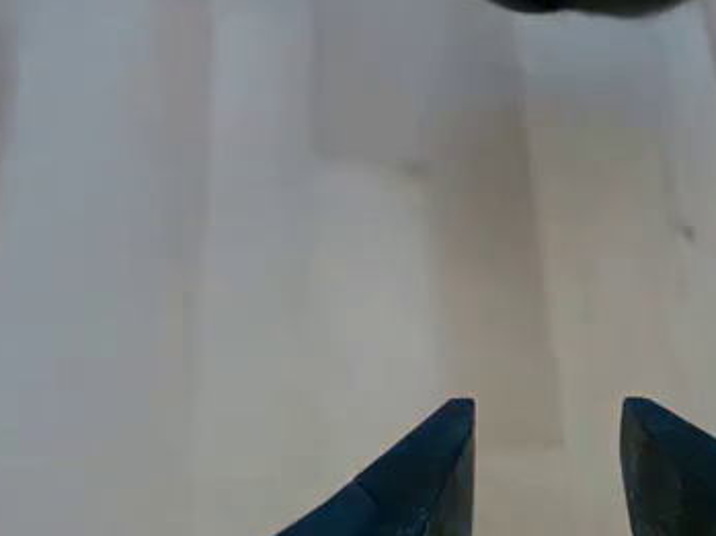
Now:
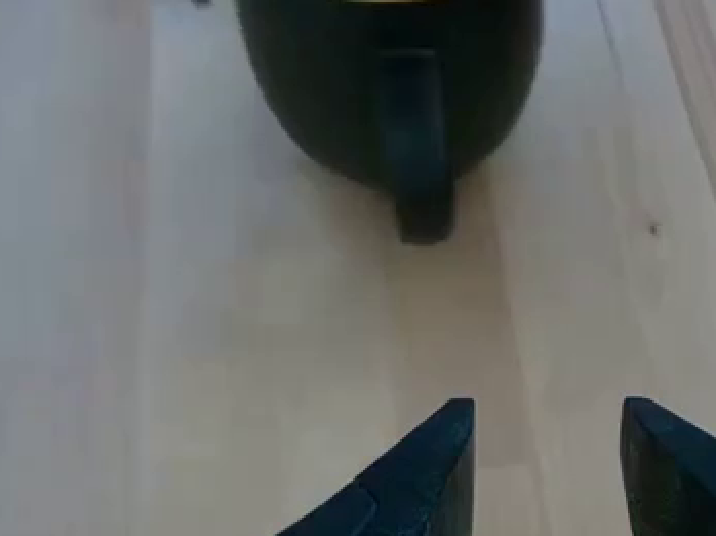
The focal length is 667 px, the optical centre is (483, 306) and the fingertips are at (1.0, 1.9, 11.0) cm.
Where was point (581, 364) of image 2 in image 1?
[610, 363]
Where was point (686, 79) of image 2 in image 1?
out of view
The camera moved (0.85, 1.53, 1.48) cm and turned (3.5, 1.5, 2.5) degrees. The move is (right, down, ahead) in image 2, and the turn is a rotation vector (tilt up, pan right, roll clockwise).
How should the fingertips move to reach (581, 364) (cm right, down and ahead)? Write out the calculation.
In image 1: (610, 363)
Lens distortion: small
With the camera's turn undone = (610, 363) rotated by (-3.5, -1.5, -2.5) degrees = (596, 399)
Parallax in y = 399 - 364 = 35 px
Pixels from centre = 399 - 306 = 93 px
Depth = (focal length × move down - pixels from centre × move ahead) / parallax = (667 × 1.53 - 93 × 1.48) / 35 = (1020.51 - 137.64) / 35 = 882.87 / 35 = 25.2 cm
Right of the camera = (x - centre x) × depth / focal length = (581 - 483) × 25.2 / 667 = 3.7 cm
Down from the camera = (y - centre y) × depth / focal length = (364 - 306) × 25.2 / 667 = 2.2 cm
Offset = (right, down, depth) - fingertips = (3.7, 2.2, 25.2) - (1.0, 1.9, 11.0) = (2.7, 0.3, 14.2) cm
If I closed now, would that point be between the fingertips? no
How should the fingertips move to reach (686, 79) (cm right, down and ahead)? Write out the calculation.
In image 1: out of view, so can't triangulate
Depth ≈ 30.7 cm
Right of the camera ≈ 9.4 cm
Down from the camera ≈ -10.6 cm
Offset = (right, down, depth) - fingertips = (9.4, -10.6, 30.7) - (1.0, 1.9, 11.0) = (8.4, -12.5, 19.7) cm
If I closed now, would that point be between the fingertips? no
